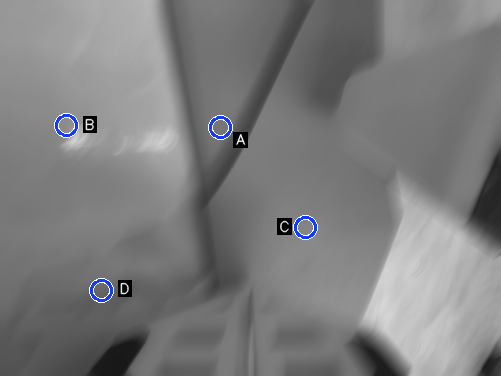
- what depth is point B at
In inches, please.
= 2.3
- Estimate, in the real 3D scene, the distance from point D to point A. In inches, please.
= 1.9
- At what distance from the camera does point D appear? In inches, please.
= 2.7
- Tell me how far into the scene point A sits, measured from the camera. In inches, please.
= 3.1
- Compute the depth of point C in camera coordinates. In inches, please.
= 4.3
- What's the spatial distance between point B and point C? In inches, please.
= 3.1
